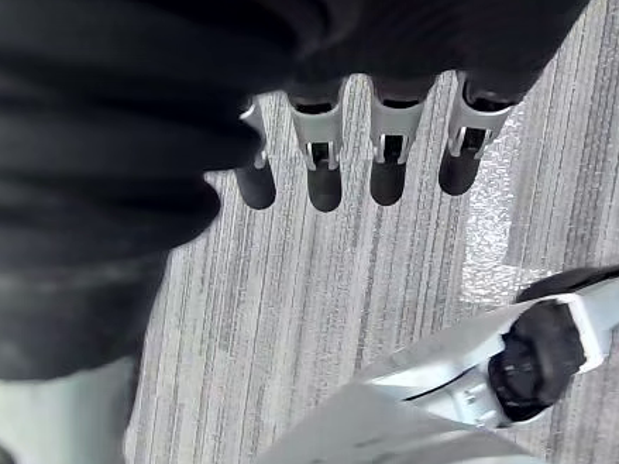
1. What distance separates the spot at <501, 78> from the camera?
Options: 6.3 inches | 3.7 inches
3.7 inches
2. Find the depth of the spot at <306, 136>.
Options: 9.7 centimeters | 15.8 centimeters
15.8 centimeters
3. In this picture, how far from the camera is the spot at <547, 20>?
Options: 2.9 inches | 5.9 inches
2.9 inches
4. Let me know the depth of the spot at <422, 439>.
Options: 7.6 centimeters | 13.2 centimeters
13.2 centimeters
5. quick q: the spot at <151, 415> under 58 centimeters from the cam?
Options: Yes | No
No
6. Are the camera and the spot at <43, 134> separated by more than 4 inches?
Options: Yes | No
No
